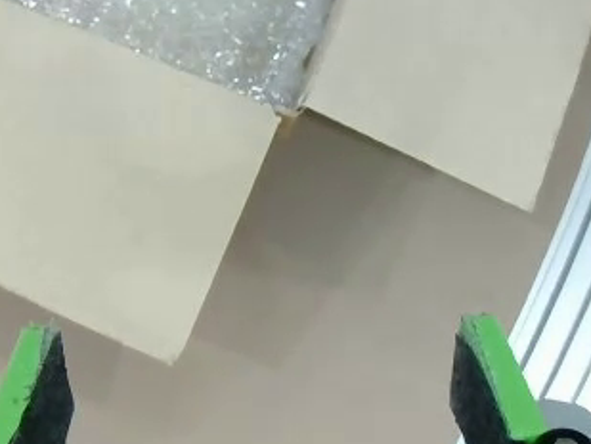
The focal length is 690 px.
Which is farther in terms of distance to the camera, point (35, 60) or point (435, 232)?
point (435, 232)

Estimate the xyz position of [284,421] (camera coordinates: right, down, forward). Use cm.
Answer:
(-0.6, 11.6, 39.1)

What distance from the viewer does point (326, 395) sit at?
0.39m

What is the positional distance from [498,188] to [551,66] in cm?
6.4

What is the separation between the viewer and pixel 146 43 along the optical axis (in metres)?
0.36

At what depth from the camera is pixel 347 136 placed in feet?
1.27

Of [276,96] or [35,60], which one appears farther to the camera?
[276,96]

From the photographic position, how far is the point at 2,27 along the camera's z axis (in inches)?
11.03

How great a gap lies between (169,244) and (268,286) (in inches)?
3.84

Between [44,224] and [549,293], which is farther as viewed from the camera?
[549,293]

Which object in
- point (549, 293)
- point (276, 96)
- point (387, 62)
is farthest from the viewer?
point (549, 293)

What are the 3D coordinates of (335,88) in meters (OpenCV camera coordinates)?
(0.017, -0.054, 0.278)

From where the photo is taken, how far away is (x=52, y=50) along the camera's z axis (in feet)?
0.93

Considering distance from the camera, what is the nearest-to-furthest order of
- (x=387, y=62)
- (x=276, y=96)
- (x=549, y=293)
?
(x=387, y=62), (x=276, y=96), (x=549, y=293)

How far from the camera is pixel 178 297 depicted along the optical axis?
0.31 metres

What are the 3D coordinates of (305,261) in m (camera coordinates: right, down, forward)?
(0.005, 0.022, 0.388)

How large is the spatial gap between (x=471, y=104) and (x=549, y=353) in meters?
0.32

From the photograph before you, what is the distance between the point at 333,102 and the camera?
27.9 centimetres

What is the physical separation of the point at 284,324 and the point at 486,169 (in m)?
0.15

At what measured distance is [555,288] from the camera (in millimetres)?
541

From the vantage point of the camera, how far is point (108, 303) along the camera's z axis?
1.023 feet

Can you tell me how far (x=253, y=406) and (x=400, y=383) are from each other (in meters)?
0.09

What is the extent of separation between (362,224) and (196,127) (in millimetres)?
135
